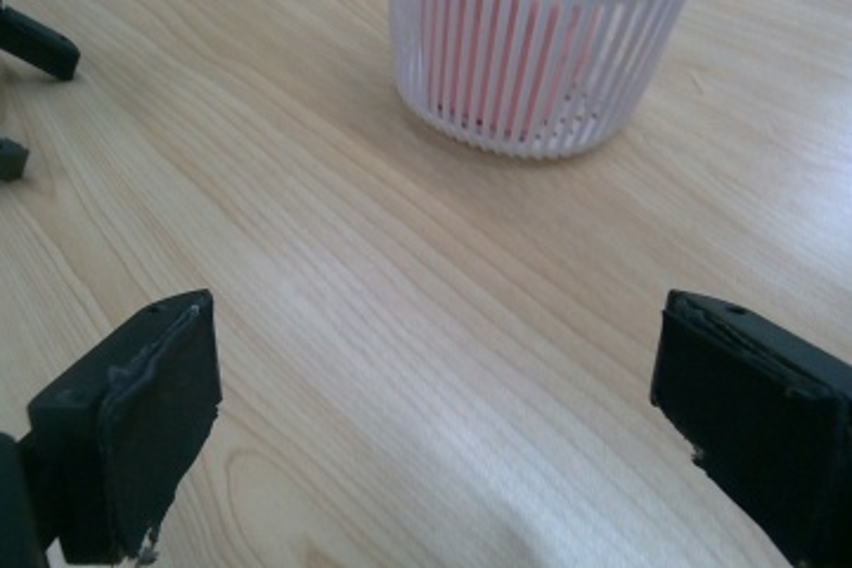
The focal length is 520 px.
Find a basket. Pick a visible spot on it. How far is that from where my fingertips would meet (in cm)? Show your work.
Where the fingertips would meet: at (430, 313), depth ≈ 11.2 cm
Basket: at (533, 72), depth ≈ 19.8 cm
Forward = object depth - fingertip depth = 19.8 - 11.2 = 8.6 cm
Right of the fingertips ≈ 4.7 cm
Down from the fingertips ≈ -8.8 cm
Distance = √(forward² + right² + down²) = √(8.6² + 4.7² + (-8.8)²) = 13.2 cm
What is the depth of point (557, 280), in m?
0.207
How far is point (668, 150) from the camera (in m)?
0.245
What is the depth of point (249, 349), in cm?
19.8
